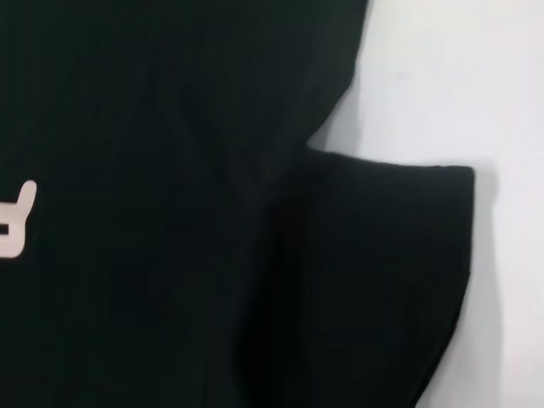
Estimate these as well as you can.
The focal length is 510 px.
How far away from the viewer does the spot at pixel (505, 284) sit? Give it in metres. 0.208 m
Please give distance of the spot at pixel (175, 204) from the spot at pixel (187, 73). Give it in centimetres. 7.8 cm
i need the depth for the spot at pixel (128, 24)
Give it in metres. 0.326 m
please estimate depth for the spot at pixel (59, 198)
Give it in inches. 12.1 in
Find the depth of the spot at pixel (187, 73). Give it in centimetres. 29.7 cm
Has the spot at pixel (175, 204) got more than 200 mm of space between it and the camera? yes
